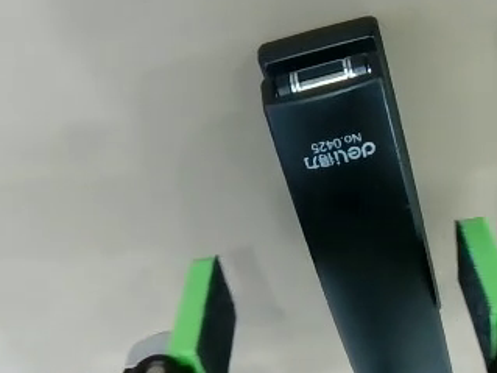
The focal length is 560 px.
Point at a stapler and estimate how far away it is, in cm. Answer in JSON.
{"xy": [356, 234], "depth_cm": 13.8}
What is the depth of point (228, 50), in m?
0.145
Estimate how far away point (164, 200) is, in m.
0.165
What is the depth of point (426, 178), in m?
0.175
